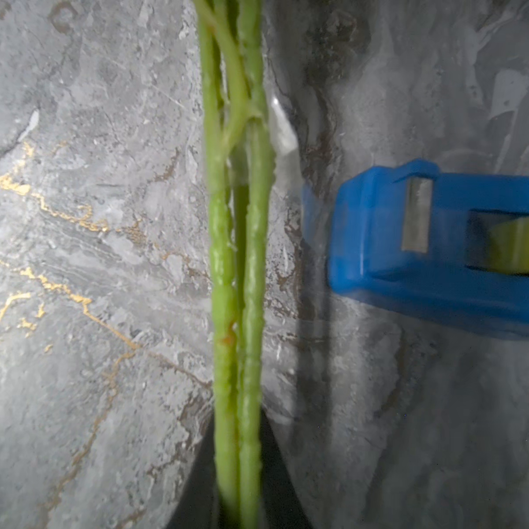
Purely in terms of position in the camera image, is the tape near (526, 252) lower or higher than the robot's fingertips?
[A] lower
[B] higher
B
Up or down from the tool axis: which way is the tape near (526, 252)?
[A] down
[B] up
B
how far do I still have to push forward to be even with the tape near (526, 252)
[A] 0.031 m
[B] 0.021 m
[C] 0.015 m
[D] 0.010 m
A
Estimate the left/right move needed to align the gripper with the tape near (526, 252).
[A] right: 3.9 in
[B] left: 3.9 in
A
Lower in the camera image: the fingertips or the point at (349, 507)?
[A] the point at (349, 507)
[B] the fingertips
A
